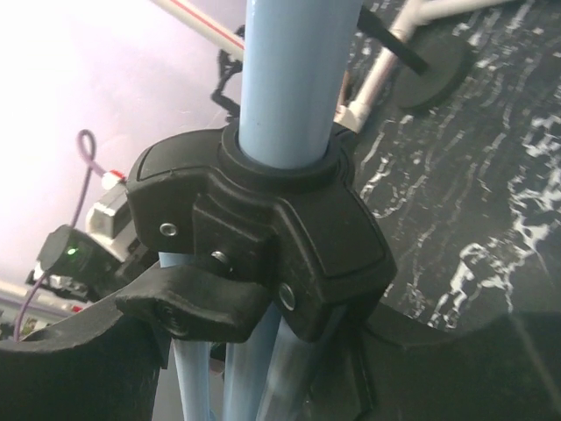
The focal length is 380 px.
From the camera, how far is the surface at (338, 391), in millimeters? approximately 91 millimeters
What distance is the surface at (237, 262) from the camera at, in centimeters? approximately 8.8 centimeters
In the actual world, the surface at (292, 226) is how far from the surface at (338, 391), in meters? approximately 0.043 meters
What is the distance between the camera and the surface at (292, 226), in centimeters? approximately 8.0 centimeters
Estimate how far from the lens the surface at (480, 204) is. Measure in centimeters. approximately 38.7 centimeters
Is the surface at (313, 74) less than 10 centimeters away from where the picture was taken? yes
